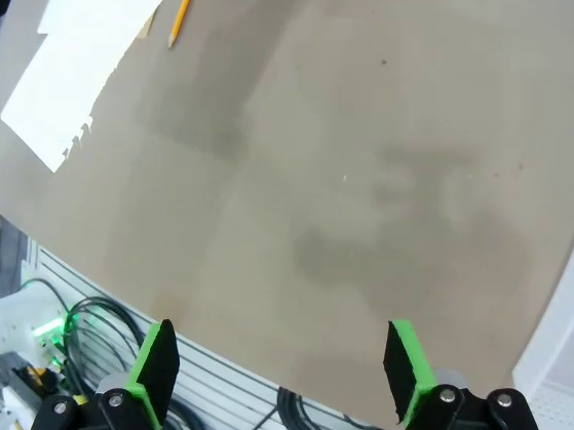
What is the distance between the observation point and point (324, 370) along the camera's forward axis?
357 mm

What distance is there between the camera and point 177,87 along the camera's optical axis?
1.277ft

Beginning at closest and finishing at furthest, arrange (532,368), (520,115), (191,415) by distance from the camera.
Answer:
(532,368)
(520,115)
(191,415)

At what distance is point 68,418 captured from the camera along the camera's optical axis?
76mm

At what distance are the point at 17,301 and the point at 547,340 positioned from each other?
2.872ft

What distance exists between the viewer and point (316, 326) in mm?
356

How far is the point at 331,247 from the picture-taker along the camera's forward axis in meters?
0.35

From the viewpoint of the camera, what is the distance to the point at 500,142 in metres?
0.29

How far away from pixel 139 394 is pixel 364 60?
321mm

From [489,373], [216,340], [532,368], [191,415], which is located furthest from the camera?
[191,415]

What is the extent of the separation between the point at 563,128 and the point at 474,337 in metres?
0.21

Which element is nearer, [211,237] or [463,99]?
[463,99]

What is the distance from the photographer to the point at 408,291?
1.065 ft

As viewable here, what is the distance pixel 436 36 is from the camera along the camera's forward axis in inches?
11.65

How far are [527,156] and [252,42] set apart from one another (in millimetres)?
287

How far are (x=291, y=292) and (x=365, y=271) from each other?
0.08m

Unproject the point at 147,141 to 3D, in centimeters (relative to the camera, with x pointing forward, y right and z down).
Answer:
(40.8, -16.2, -8.7)

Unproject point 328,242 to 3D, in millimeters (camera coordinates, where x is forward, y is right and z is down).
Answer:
(347, 38, 26)

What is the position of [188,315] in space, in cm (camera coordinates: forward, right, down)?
(40.7, -11.3, 11.5)

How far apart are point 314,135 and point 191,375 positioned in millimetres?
471

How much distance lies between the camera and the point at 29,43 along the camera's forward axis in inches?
19.38

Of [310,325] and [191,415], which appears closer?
[310,325]

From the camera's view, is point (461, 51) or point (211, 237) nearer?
point (461, 51)
